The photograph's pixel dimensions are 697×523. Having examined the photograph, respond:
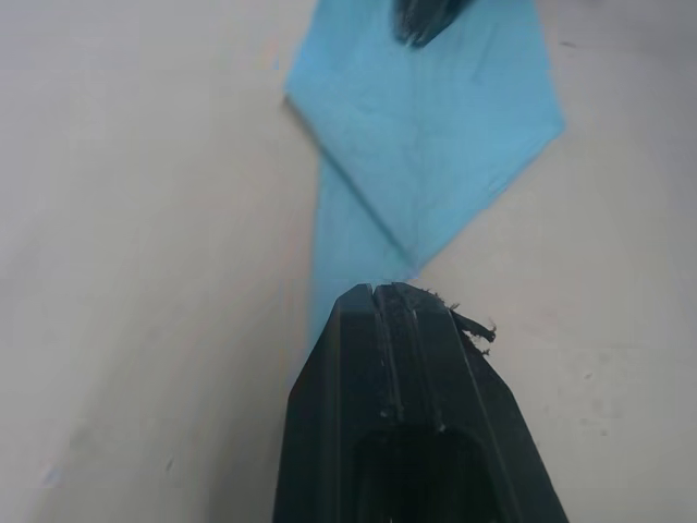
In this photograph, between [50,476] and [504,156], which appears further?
[504,156]

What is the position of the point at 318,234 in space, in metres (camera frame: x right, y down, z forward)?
(-0.007, -0.006, 0.105)

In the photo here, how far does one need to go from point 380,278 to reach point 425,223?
0.064 feet

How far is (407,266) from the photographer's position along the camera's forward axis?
102mm

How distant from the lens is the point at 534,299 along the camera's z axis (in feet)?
0.34

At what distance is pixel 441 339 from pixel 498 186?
63mm

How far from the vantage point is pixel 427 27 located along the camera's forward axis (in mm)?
131

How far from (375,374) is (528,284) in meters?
0.06

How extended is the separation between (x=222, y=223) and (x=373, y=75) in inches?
2.38

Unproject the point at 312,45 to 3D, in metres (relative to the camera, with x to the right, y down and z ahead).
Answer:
(-0.011, -0.066, 0.130)

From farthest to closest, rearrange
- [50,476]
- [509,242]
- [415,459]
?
[509,242] → [50,476] → [415,459]

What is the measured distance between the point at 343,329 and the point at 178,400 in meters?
0.04

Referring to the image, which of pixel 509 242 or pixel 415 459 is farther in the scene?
pixel 509 242

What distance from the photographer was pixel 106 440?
83mm

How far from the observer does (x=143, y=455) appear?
0.08m

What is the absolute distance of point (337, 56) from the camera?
12.5 centimetres

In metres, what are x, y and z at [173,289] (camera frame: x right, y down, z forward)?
(-0.040, 0.007, 0.098)

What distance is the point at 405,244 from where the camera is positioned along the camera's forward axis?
0.10 metres

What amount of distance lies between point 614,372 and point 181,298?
0.328 ft

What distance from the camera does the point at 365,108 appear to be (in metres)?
0.12

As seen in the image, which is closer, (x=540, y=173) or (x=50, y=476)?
(x=50, y=476)

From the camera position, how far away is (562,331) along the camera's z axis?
0.331 ft

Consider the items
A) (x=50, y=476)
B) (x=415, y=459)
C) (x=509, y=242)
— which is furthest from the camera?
(x=509, y=242)
